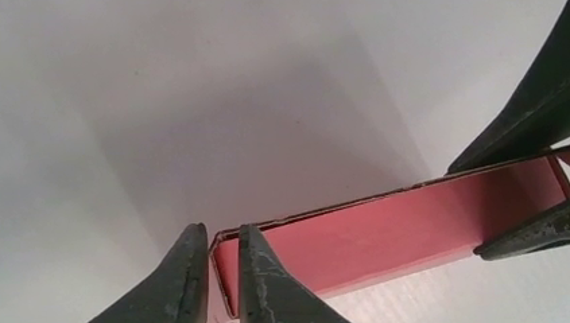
**How far off is the spot at pixel (275, 112) from whoever took this picture in millimetres?**
roughly 269mm

**So how far away from us is the spot at pixel (481, 94) in this picture in millimetres?**
roughly 304mm

**How do the spot at pixel (452, 111) and the spot at pixel (51, 121) compare, which is closer to the camera?**
the spot at pixel (51, 121)

**What distance separates the spot at pixel (547, 296) from the camera in millimetres?**
roughly 306mm

